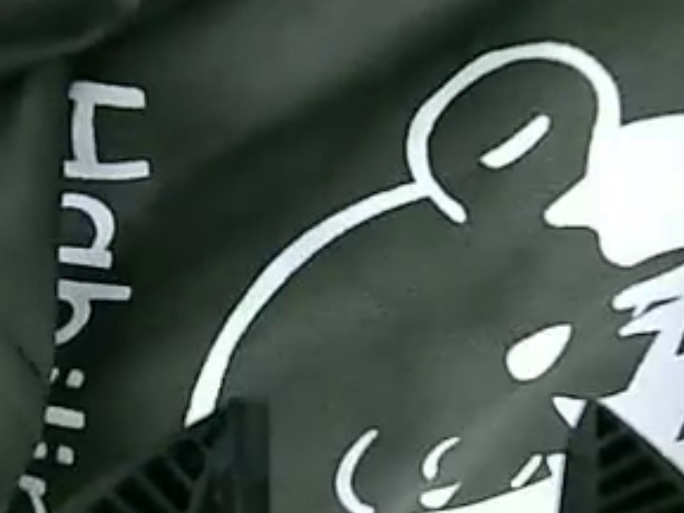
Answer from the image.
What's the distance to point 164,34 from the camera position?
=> 15.8 cm.
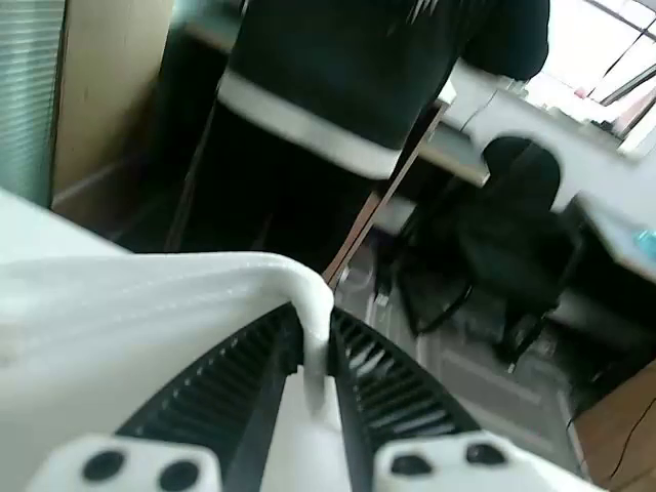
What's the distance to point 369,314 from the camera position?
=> 195.0 cm.
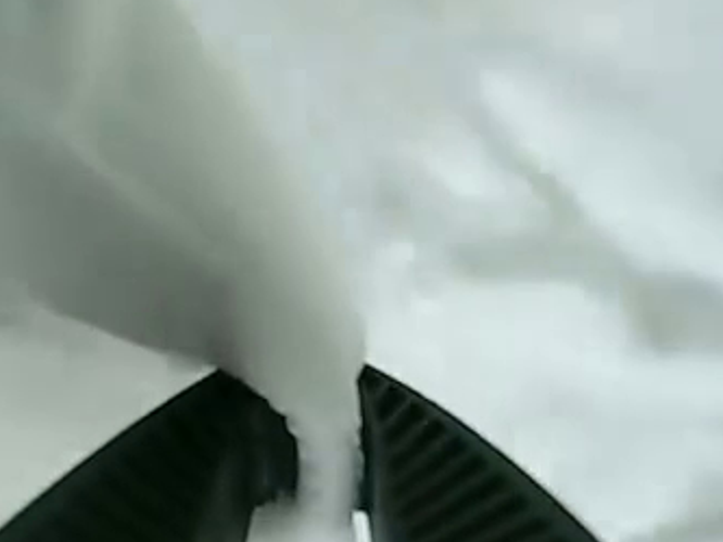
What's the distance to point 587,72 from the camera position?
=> 15.0 cm.
